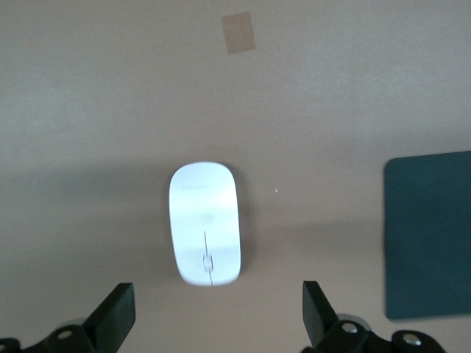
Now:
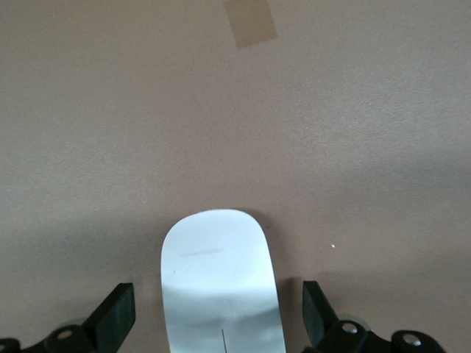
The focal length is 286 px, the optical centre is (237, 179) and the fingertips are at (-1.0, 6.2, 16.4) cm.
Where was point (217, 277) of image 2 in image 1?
[203, 202]
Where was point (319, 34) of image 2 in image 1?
[284, 50]
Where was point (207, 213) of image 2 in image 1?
[199, 164]
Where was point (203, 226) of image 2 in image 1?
[196, 172]
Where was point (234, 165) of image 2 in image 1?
[218, 133]
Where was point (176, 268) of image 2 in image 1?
[179, 196]
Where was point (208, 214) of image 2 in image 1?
[199, 164]
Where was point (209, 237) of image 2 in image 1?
[199, 179]
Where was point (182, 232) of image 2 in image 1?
[182, 175]
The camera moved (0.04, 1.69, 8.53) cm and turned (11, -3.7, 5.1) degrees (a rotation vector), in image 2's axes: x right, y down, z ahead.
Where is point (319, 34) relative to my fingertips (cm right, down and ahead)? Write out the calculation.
Same point in image 1: (284, 50)
Lens distortion: small
Corrected for the turn = (284, 50) rotated by (-11, 3.7, -5.1) degrees = (291, 106)
Parallax in y = 106 − 34 = 72 px
Pixels from centre = 106 − 179 = -73 px
Depth = (focal length × move down − pixels from centre × move ahead) ÷ parallax = (286 × 1.69 − (-73) × 8.53) ÷ 72 = (483.34 − (-622.69)) ÷ 72 = 1106.03 ÷ 72 = 15.4 cm
Right of the camera = (x − centre x) × depth ÷ focal length = (319 − 237) × 15.4 ÷ 286 = 4.4 cm
Down from the camera = (y − centre y) × depth ÷ focal length = (34 − 179) × 15.4 ÷ 286 = -7.8 cm
Offset = (right, down, depth) − fingertips = (4.4, -7.8, 15.4) − (-1.0, 6.2, 16.4) = (5.4, -14.0, -1.0) cm
Would closing now pinch that exact spot? no
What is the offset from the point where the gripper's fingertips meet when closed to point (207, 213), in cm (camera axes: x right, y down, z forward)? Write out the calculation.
Same point in image 1: (199, 164)
Lens distortion: small, but the point shifts too little to triangulate reliably
Depth ≈ 15.1 cm
Right of the camera = (x − centre x) × depth ÷ focal length = (207 − 237) × 15.1 ÷ 286 = -1.6 cm
Down from the camera = (y − centre y) × depth ÷ focal length = (213 − 179) × 15.1 ÷ 286 = 1.8 cm
Offset = (right, down, depth) − fingertips = (-1.6, 1.8, 15.1) − (-1.0, 6.2, 16.4) = (-0.6, -4.4, -1.3) cm
Would closing now pinch that exact spot? no
